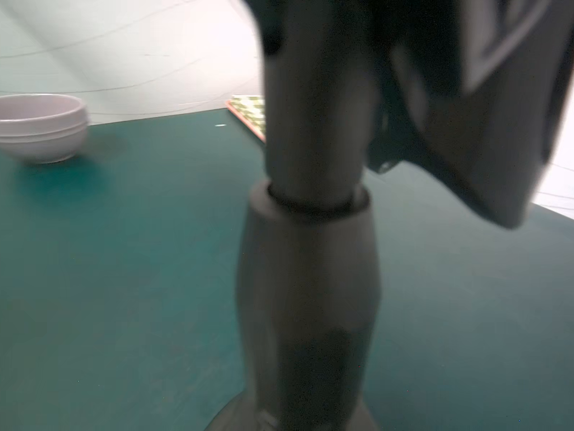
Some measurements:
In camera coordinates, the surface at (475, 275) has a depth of 264 millimeters.
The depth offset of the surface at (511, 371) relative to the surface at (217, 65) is -428 millimeters.
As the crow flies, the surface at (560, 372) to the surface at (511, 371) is 45 millimeters.
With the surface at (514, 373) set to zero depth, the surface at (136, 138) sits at 269 millimeters.
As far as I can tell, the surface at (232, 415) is 68 millimeters from the camera.
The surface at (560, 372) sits 189 millimeters from the camera.
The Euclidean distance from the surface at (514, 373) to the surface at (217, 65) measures 730 millimeters.
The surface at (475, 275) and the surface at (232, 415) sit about 299 millimeters from each other.
